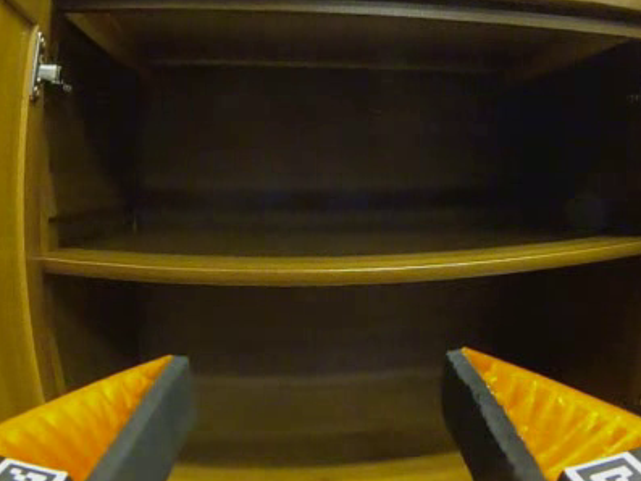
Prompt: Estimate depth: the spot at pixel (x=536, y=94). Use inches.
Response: Approx. 25.2 inches.

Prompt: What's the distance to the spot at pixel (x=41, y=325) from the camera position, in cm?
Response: Approx. 33.6 centimeters.

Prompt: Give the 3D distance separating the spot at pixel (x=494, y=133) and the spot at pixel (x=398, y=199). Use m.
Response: Approx. 0.188 meters.

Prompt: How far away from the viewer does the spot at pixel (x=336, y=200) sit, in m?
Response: Approx. 0.722 meters.

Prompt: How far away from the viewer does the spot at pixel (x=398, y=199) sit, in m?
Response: Approx. 0.733 meters.

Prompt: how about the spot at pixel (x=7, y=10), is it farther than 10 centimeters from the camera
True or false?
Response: True.

